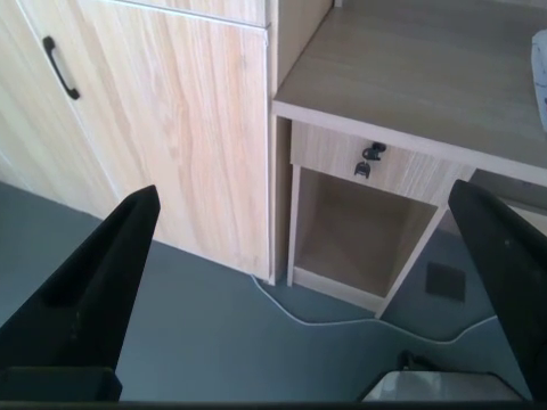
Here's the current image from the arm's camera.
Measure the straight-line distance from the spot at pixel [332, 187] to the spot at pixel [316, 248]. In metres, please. Around 0.21 metres, point to point.
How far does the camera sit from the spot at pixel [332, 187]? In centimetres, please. It's roughly 107 centimetres from the lens.
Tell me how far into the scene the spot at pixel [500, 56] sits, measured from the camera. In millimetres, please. 595 millimetres.
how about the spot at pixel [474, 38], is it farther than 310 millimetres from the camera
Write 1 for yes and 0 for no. 1
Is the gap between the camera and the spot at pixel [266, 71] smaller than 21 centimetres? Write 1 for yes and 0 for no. 0
